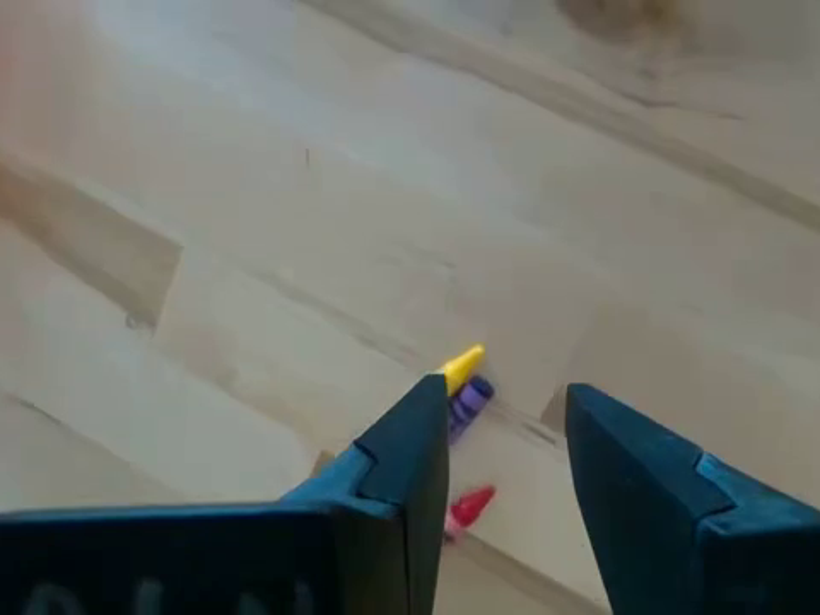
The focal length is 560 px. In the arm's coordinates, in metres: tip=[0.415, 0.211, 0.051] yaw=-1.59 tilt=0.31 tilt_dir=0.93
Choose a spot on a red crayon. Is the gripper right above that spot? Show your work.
Red crayon: at (463, 513)
Going straight down, the gripper lands at: (550, 340)
Offset right in the picture ≈ -0.025 m
Offset up in the picture ≈ -0.056 m
Picture right, in the arm's axes = (cos(yaw), sin(yaw)) = (cos(-1.59), sin(-1.59)) = (-0.019, -1.000)
Picture up, in the arm's axes = (-sin(yaw), cos(yaw)) = (1.000, -0.019)
Move = offset right × picture right + offset up × picture up = -0.025 × (-0.019, -1.000) + (-0.056) × (1.000, -0.019) = (-0.056, 0.026) m
Goal = tip + move = (0.415, 0.211) + (-0.056, 0.026) = (0.359, 0.237) m
Length of the move = √((-0.056)² + 0.026²) = 0.062 m
Lined up (within 0.02 m)? 0.062 ≥ 0.02, so no
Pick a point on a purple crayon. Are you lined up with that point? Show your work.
Purple crayon: at (470, 400)
Going straight down, the gripper lands at: (550, 340)
Offset right in the picture ≈ -0.022 m
Offset up in the picture ≈ -0.017 m
Picture right, in the arm's axes = (cos(yaw), sin(yaw)) = (cos(-1.59), sin(-1.59)) = (-0.019, -1.000)
Picture up, in the arm's axes = (-sin(yaw), cos(yaw)) = (1.000, -0.019)
Move = offset right × picture right + offset up × picture up = -0.022 × (-0.019, -1.000) + (-0.017) × (1.000, -0.019) = (-0.017, 0.022) m
Goal = tip + move = (0.415, 0.211) + (-0.017, 0.022) = (0.398, 0.233) m
Length of the move = √((-0.017)² + 0.022²) = 0.028 m
Lined up (within 0.02 m)? 0.028 ≥ 0.02, so no
